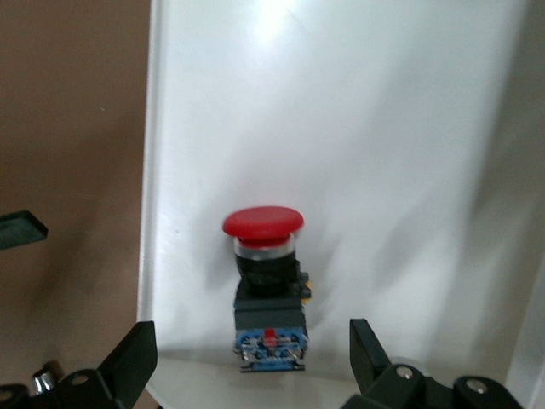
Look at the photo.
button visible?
Yes.

